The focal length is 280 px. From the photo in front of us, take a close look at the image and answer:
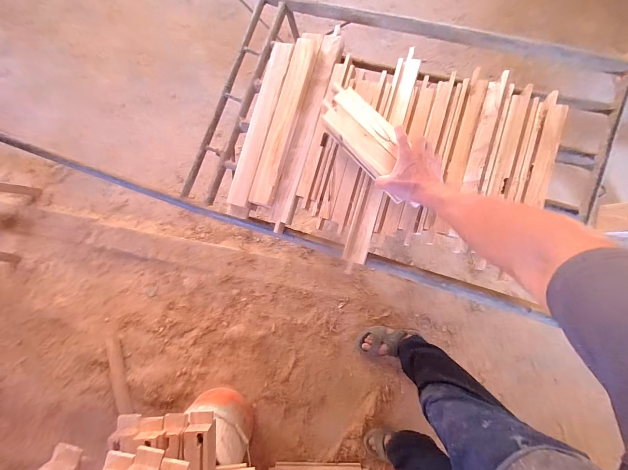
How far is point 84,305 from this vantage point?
1296 mm

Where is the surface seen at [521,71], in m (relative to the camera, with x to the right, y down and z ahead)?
(0.836, -0.663, 1.114)

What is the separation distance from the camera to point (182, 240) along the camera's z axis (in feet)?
4.067

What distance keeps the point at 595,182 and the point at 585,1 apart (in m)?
1.320

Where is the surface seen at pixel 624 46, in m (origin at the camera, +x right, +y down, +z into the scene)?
(1.479, -0.900, 1.315)

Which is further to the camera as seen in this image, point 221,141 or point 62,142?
point 62,142

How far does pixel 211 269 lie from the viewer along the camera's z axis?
3.941 feet

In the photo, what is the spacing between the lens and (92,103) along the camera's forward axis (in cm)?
128.3

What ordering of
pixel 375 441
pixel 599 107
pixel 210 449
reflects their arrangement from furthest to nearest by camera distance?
pixel 375 441, pixel 210 449, pixel 599 107

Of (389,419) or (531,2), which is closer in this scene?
(389,419)

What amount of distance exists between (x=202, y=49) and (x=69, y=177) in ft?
2.926

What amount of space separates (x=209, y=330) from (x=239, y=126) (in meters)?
0.862

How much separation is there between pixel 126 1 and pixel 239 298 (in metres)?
1.485

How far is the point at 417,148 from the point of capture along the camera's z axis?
1.711ft

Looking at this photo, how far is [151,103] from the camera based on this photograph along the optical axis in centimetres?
130.2

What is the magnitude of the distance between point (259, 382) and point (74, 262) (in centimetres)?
104.2

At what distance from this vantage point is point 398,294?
1.163 meters

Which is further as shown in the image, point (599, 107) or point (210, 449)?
point (210, 449)

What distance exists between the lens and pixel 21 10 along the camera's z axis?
1.242 meters

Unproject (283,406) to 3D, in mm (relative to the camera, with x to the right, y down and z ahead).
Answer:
(-128, 719, 1157)

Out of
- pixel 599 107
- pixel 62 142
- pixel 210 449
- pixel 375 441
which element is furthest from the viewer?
pixel 62 142

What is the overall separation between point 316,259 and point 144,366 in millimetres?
872

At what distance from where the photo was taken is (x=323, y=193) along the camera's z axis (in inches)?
26.09
